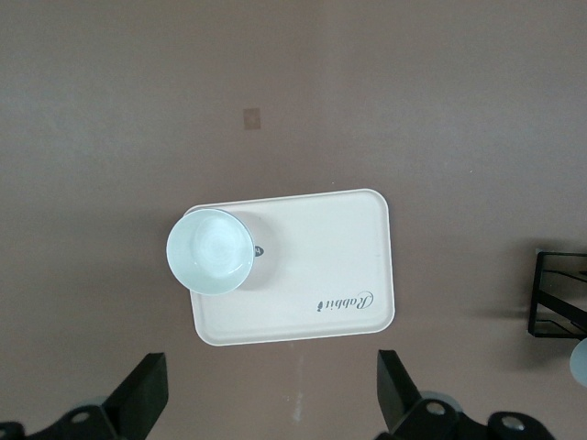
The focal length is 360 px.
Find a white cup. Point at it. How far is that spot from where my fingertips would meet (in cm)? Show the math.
Where the fingertips would meet: at (274, 358), depth ≈ 16.4 cm
White cup: at (211, 247), depth ≈ 52.1 cm
Ahead = object depth - fingertip depth = 52.1 - 16.4 = 35.7 cm
Right of the fingertips ≈ -11.4 cm
Down from the fingertips ≈ -2.9 cm
Distance = √(ahead² + right² + down²) = √(35.7² + (-11.4)² + (-2.9)²) = 37.6 cm
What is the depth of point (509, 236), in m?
0.525
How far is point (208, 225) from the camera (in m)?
0.513
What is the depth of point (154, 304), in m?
0.555
